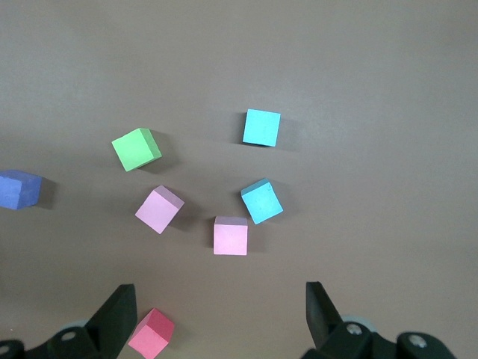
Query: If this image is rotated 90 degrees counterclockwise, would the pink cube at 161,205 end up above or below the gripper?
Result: below
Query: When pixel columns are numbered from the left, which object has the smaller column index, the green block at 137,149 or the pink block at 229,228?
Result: the green block
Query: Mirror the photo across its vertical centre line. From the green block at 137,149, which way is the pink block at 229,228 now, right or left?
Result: left
